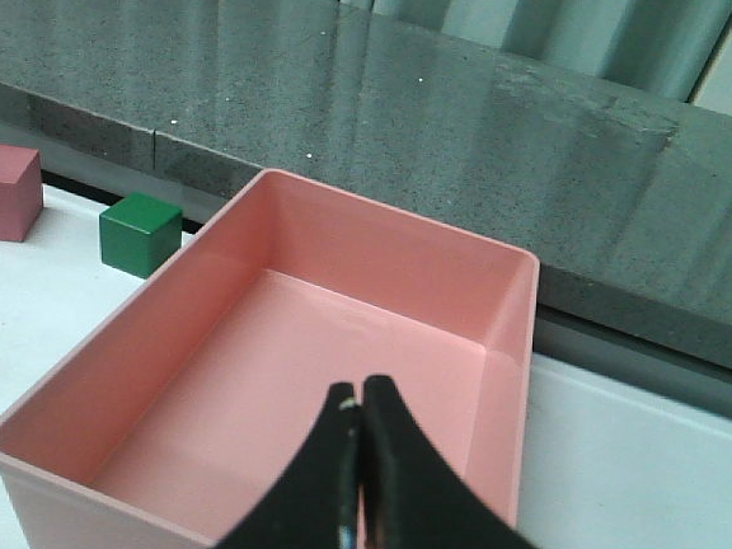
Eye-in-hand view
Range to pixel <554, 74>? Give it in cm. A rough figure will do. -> about 100 cm
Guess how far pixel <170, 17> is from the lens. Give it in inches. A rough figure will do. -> about 32 in
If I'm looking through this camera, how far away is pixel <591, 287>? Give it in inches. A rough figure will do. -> about 20 in
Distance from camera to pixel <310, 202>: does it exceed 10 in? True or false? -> true
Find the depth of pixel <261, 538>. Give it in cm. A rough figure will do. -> about 7 cm
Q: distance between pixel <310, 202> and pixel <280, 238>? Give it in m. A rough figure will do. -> about 0.05 m
